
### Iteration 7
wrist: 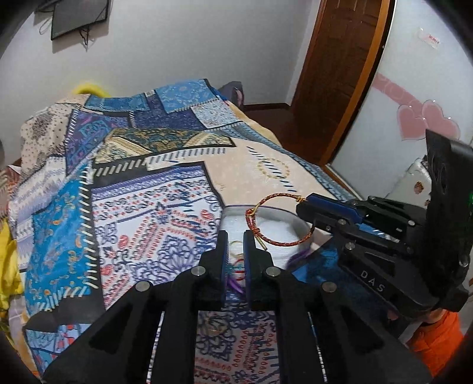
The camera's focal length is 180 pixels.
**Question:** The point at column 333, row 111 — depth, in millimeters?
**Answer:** Close to 1520mm.


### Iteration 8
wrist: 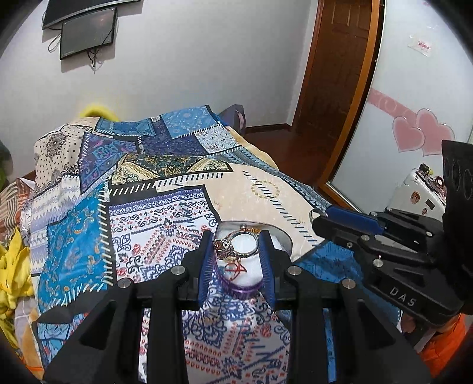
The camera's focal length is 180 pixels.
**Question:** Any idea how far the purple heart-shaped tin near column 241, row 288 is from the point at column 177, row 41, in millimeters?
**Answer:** They're about 1467mm apart.

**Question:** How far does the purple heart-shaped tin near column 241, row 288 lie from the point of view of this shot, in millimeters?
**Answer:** About 169mm from the camera.

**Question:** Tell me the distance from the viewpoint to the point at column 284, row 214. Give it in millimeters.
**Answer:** Close to 294mm.

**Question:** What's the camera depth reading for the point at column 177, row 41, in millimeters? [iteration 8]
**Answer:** The camera is 927mm from the point at column 177, row 41.

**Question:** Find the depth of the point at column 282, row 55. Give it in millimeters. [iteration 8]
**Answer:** That's 1426mm.


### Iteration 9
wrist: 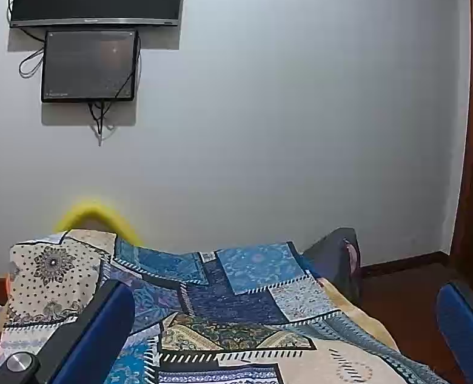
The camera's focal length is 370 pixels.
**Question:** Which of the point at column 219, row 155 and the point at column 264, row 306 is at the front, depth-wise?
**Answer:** The point at column 264, row 306 is closest.

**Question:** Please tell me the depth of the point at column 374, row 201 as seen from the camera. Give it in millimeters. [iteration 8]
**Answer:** 948mm, roughly.

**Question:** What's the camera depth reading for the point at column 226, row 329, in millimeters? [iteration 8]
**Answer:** 155mm from the camera.

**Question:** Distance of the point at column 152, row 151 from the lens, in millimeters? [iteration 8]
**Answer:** 536mm or so.

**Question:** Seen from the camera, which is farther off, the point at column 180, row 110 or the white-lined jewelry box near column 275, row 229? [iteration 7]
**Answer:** The farther one is the point at column 180, row 110.

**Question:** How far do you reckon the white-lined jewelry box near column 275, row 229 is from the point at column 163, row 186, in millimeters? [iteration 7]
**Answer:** About 148mm, straight-line.

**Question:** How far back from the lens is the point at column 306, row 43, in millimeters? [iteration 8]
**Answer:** Roughly 1405mm from the viewpoint.

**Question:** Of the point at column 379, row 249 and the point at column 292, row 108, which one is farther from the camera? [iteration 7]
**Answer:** the point at column 292, row 108

